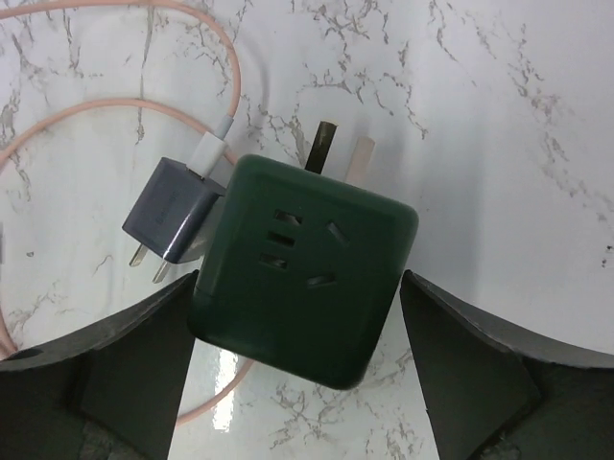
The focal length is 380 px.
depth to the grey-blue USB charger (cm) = 14.2
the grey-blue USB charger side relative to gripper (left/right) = left
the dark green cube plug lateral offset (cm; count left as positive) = -0.1
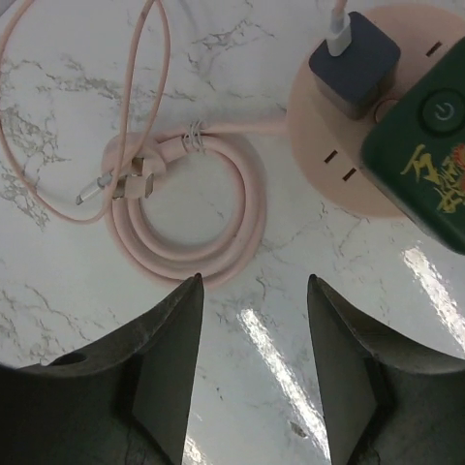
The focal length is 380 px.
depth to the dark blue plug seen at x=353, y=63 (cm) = 14.9
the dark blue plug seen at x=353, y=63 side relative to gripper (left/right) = right
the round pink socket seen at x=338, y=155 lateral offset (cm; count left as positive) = -4.2
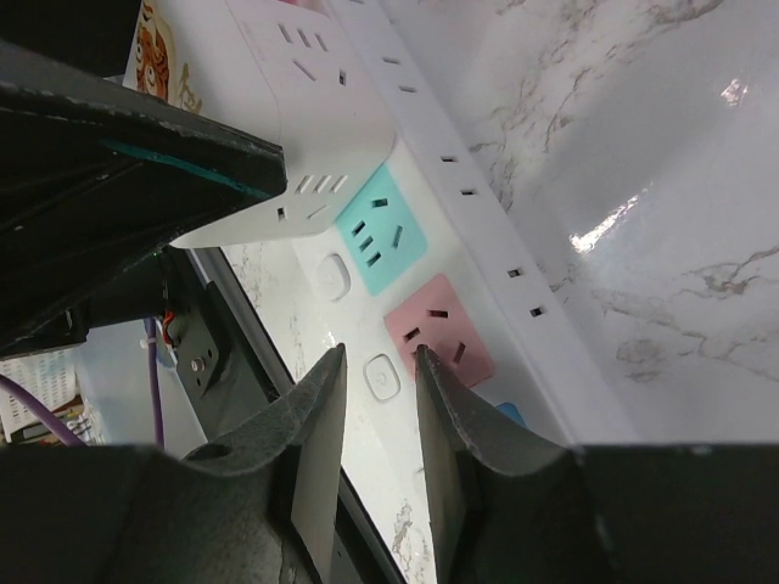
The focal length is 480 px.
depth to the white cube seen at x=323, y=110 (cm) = 12.5
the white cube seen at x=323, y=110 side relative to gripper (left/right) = left
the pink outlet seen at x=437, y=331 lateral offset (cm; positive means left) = -1.7
